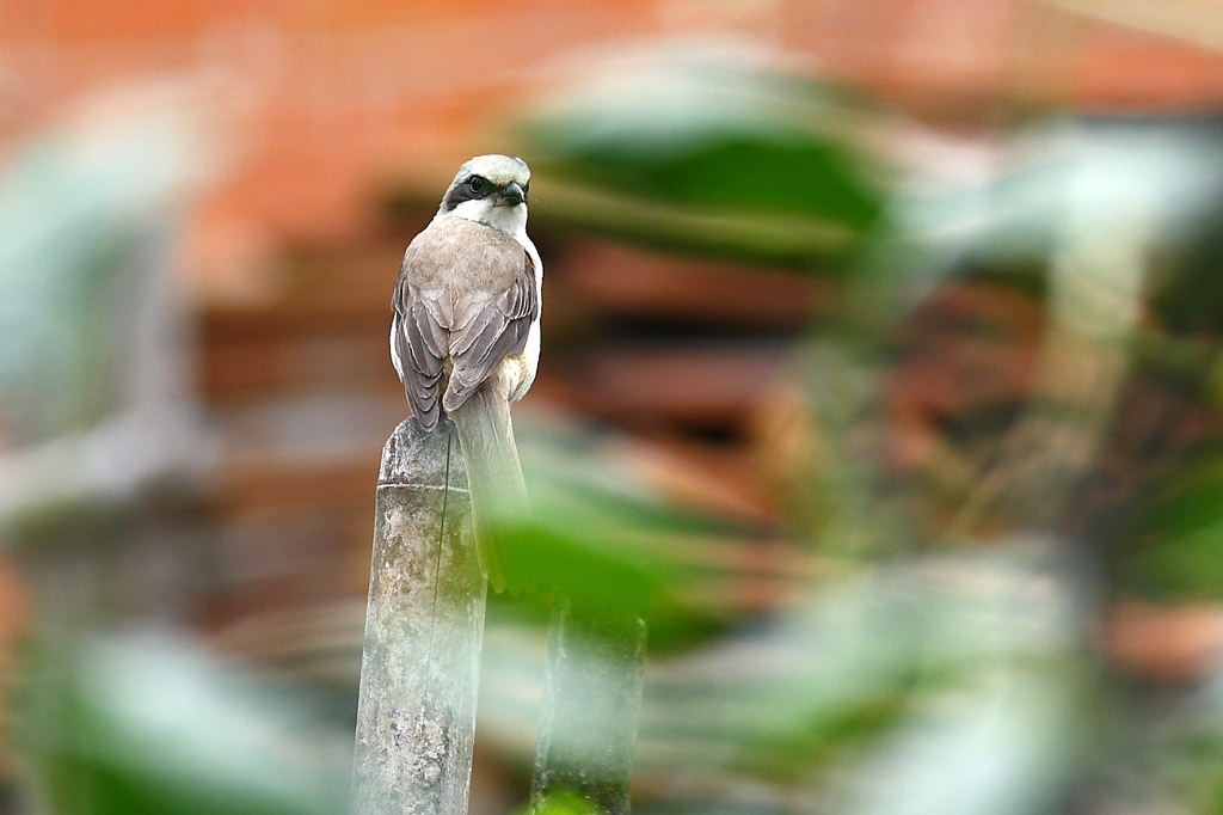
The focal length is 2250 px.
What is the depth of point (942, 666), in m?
0.512
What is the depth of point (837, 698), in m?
0.497
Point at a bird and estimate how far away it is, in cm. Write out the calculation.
Location: (474, 330)
Edge pixels: (474, 158), (490, 583)
Size in pixels = sqrt((490 - 474)^2 + (583 - 158)^2) = 425 px
Actual size ≈ 17.0 cm
Distance from the camera = focal length * actual size / size in pixels = 2250 * 17.0 / 425 = 90.0 cm
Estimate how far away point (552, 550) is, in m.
0.448
